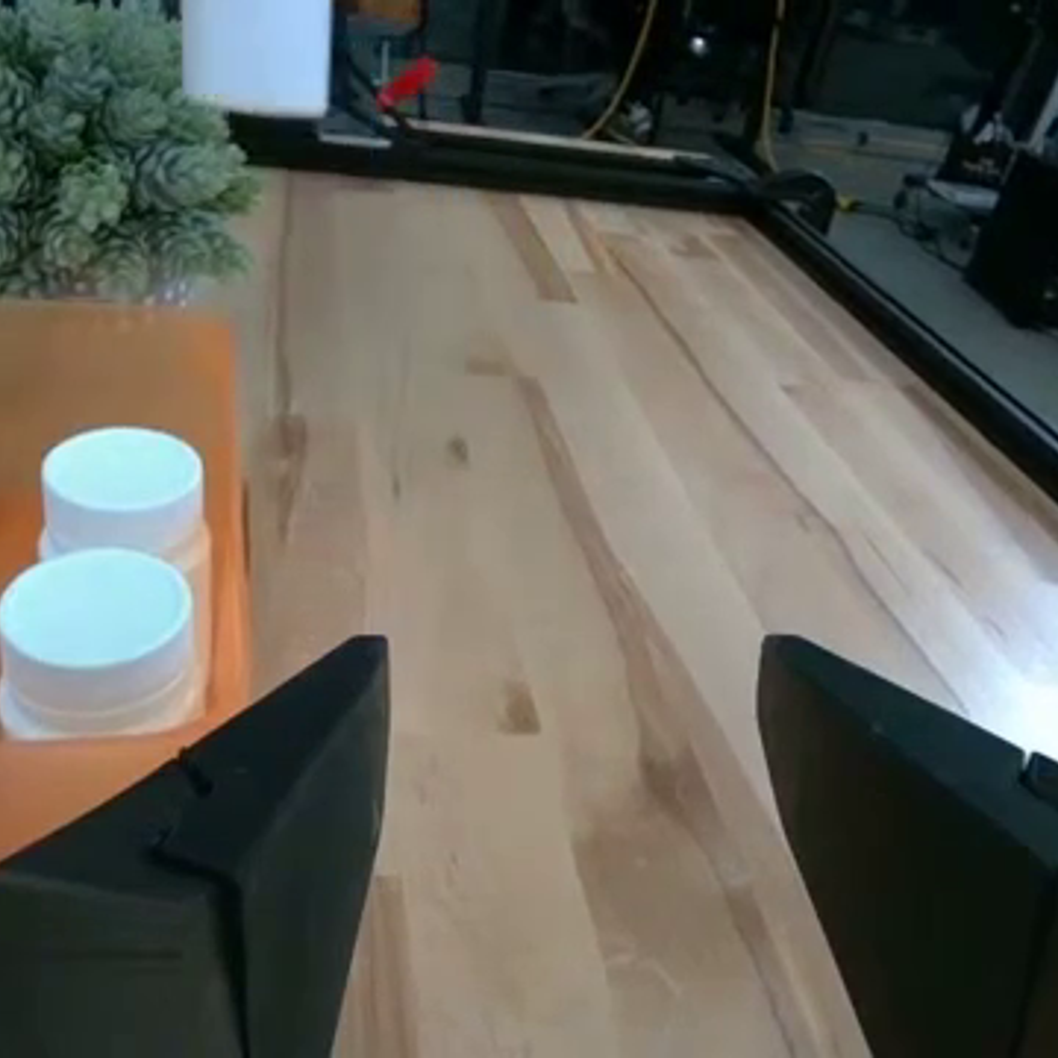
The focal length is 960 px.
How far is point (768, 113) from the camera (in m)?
4.62
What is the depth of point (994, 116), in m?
3.72
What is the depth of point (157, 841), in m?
0.06
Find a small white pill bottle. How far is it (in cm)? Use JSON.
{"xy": [95, 606], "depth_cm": 18.5}
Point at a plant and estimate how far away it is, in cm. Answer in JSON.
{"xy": [30, 171], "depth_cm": 31.4}
